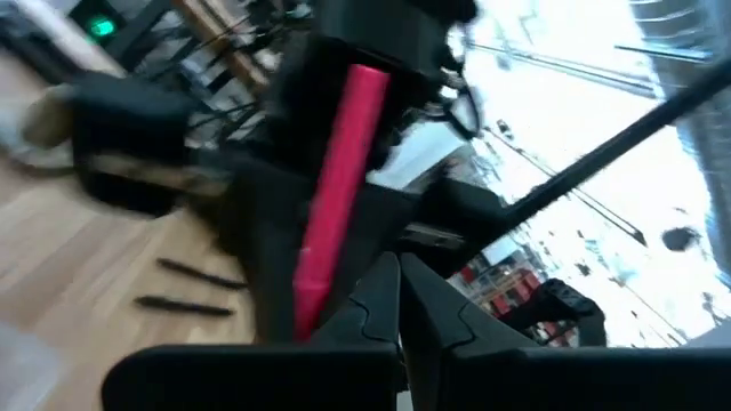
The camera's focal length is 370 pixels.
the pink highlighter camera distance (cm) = 12.2
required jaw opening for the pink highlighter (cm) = 1.3
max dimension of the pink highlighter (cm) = 9.1
